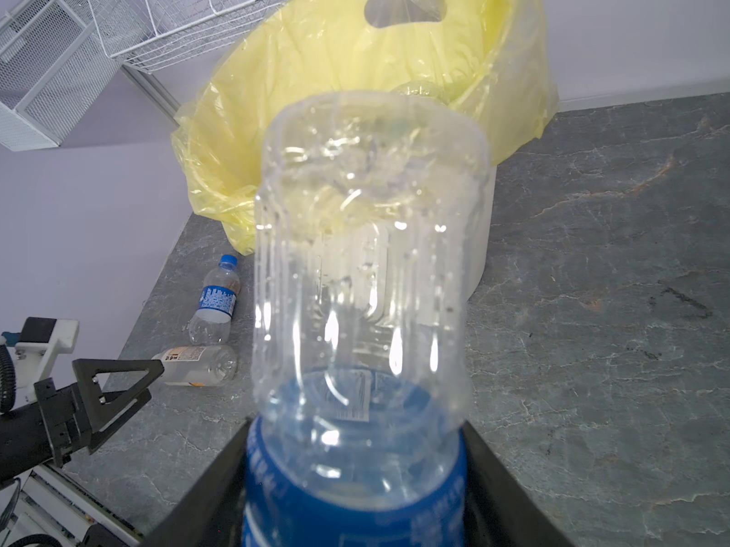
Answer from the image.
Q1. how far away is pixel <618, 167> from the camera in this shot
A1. 42.7 cm

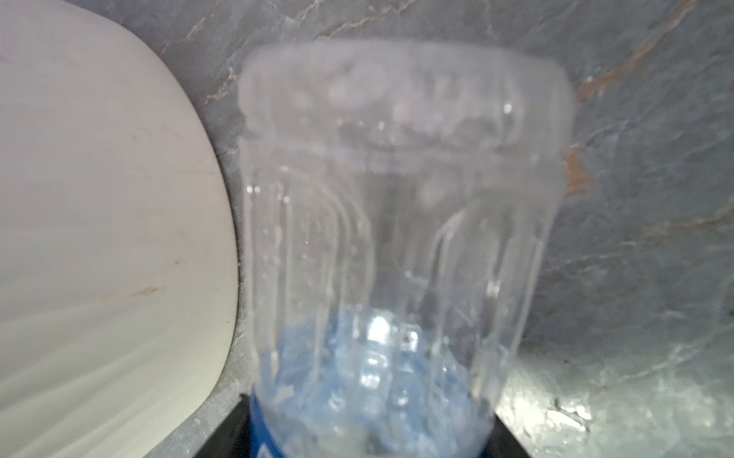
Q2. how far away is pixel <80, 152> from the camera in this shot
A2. 9.7 cm

